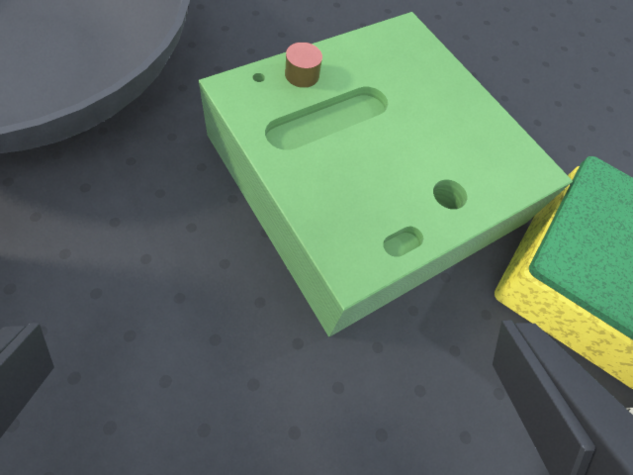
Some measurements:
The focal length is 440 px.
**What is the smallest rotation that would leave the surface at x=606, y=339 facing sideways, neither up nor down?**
0°

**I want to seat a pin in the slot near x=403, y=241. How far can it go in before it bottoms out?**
0.5 centimetres

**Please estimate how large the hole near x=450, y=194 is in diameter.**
1.3 centimetres

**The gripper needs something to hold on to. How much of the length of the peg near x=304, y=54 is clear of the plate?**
1.0 centimetres

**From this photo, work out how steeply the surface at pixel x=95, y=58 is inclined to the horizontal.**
0°

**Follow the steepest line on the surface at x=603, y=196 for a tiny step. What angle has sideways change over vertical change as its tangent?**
90°

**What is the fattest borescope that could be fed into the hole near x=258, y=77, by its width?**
0.5 centimetres

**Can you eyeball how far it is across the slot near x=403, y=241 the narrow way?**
0.9 centimetres

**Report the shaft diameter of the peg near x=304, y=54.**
1.5 centimetres

